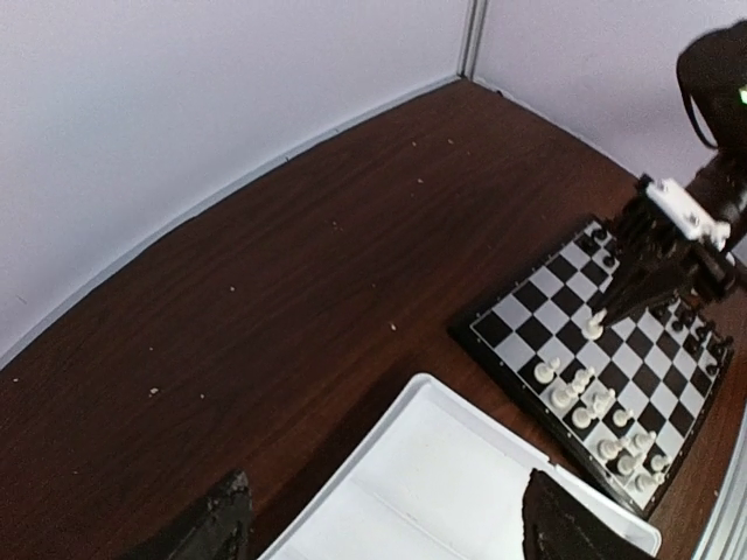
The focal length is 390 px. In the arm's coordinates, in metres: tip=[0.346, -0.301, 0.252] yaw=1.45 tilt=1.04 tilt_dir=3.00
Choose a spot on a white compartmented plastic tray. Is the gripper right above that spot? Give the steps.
White compartmented plastic tray: pixel (428, 489)
Where the gripper would land: (376, 522)
Error right in the image ≈ 0.044 m
Error up in the image ≈ 0.029 m
Image right, in the arm's axes = (cos(yaw), sin(yaw)) = (cos(1.45), sin(1.45)) = (0.121, 0.993)
Image up, in the arm's axes = (-sin(yaw), cos(yaw)) = (-0.993, 0.121)
Move = error right × image right + error up × image up = 0.044 × (0.121, 0.993) + 0.029 × (-0.993, 0.121) = (-0.023, 0.047) m
Target = tip + move = (0.346, -0.301) + (-0.023, 0.047) = (0.323, -0.254) m
Distance to move = √((-0.023)² + 0.047²) = 0.052 m
Lined up (within 0.02 m)? 0.052 ≥ 0.02, so no
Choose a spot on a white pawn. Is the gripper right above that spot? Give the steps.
White pawn: pixel (543, 370)
Where the gripper would land: (376, 522)
Error right in the image ≈ 0.155 m
Error up in the image ≈ 0.132 m
Image right, in the arm's axes = (cos(yaw), sin(yaw)) = (cos(1.45), sin(1.45)) = (0.121, 0.993)
Image up, in the arm's axes = (-sin(yaw), cos(yaw)) = (-0.993, 0.121)
Move = error right × image right + error up × image up = 0.155 × (0.121, 0.993) + 0.132 × (-0.993, 0.121) = (-0.112, 0.170) m
Target = tip + move = (0.346, -0.301) + (-0.112, 0.170) = (0.234, -0.131) m
Distance to move = √((-0.112)² + 0.170²) = 0.204 m
Lined up (within 0.02 m)? 0.204 ≥ 0.02, so no
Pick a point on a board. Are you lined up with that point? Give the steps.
Board: pixel (662, 372)
Where the gripper would land: (376, 522)
Error right in the image ≈ 0.311 m
Error up in the image ≈ 0.124 m
Image right, in the arm's axes = (cos(yaw), sin(yaw)) = (cos(1.45), sin(1.45)) = (0.121, 0.993)
Image up, in the arm's axes = (-sin(yaw), cos(yaw)) = (-0.993, 0.121)
Move = error right × image right + error up × image up = 0.311 × (0.121, 0.993) + 0.124 × (-0.993, 0.121) = (-0.086, 0.324) m
Target = tip + move = (0.346, -0.301) + (-0.086, 0.324) = (0.260, 0.023) m
Distance to move = √((-0.086)² + 0.324²) = 0.335 m
Lined up (within 0.02 m)? 0.335 ≥ 0.02, so no
